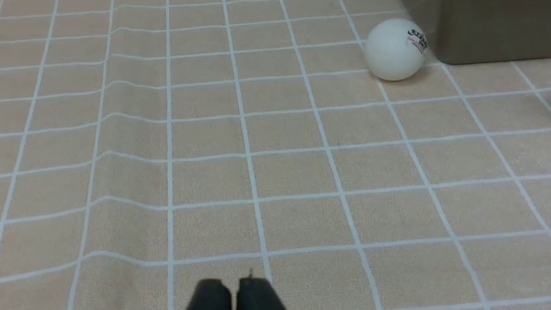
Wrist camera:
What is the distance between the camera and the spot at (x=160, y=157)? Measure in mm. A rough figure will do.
353 millimetres

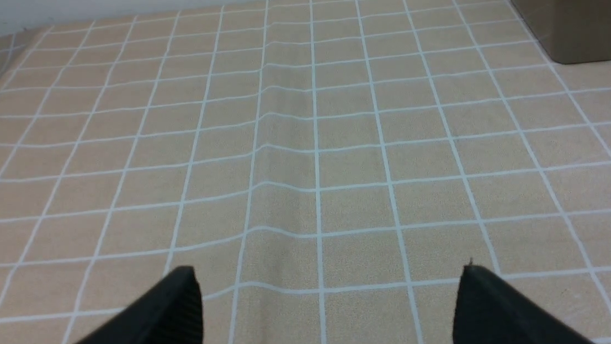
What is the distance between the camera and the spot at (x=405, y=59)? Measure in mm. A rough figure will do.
427 millimetres

